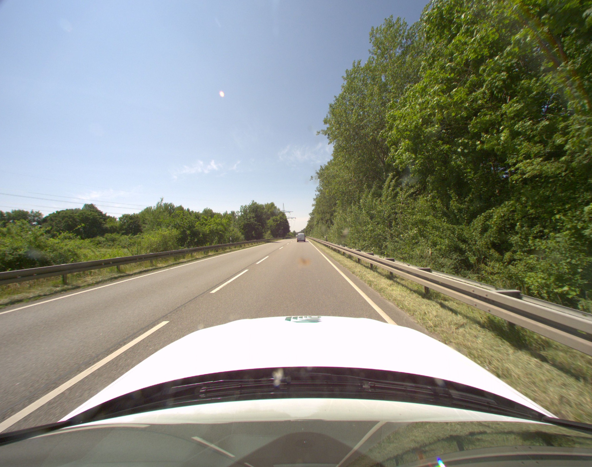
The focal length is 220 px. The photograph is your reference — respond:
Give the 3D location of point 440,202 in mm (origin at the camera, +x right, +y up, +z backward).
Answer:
(7389, 1530, -11672)

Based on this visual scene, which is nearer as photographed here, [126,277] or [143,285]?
[143,285]

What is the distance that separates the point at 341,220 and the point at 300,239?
1606 centimetres

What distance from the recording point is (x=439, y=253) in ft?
31.4

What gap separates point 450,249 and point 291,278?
6.61 meters

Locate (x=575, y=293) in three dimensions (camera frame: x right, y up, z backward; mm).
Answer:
(6215, -1367, -4993)

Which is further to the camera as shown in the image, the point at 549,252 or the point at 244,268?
the point at 244,268

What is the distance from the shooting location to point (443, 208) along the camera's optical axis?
33.7ft

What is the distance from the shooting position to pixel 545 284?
5.25 m

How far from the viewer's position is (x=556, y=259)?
5.23 metres

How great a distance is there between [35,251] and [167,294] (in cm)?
948

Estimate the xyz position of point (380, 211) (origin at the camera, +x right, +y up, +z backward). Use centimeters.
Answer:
(514, 130, -1420)

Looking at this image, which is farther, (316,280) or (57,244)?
(57,244)

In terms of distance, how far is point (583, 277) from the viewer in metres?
4.91

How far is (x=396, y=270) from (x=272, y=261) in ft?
25.6

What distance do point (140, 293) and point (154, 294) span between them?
21.3 inches

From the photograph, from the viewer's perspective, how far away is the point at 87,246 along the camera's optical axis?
39.0ft

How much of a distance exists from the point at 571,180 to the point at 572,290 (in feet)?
10.4

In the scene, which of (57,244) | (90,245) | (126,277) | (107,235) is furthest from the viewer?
(107,235)

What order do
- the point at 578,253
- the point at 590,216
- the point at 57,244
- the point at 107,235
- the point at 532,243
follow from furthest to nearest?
the point at 107,235 → the point at 57,244 → the point at 532,243 → the point at 578,253 → the point at 590,216

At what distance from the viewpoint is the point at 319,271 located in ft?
29.7

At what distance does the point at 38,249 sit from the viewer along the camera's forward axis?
10397 millimetres

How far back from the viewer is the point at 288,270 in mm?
9273
